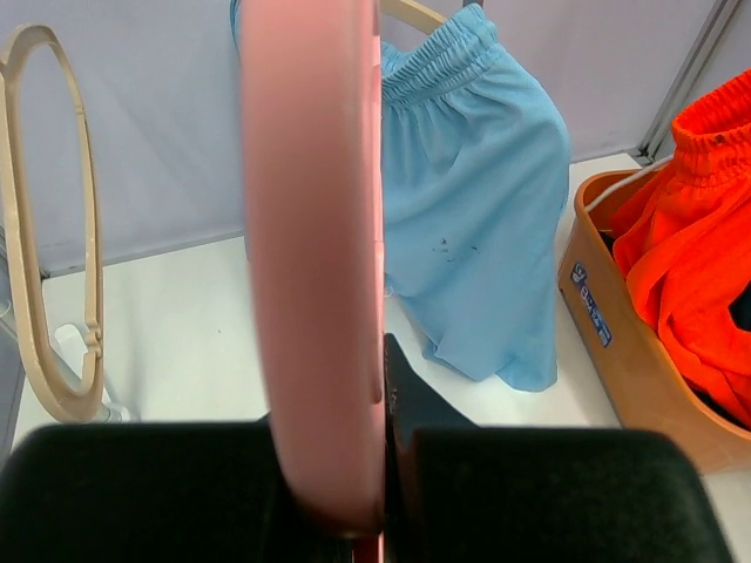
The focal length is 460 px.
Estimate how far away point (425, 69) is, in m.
0.341
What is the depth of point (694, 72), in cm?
82.4
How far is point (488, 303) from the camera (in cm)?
47.6
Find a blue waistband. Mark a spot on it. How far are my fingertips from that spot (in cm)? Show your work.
Where the fingertips would meet: at (371, 345), depth: about 14.9 cm
Blue waistband: at (462, 47), depth: about 31.6 cm
Ahead = object depth - fingertip depth = 31.6 - 14.9 = 16.7 cm
Right of the fingertips: about 6.1 cm
Down from the fingertips: about -18.5 cm
Distance = sqrt(ahead^2 + right^2 + down^2) = sqrt(16.7^2 + 6.1^2 + (-18.5)^2) = 25.7 cm
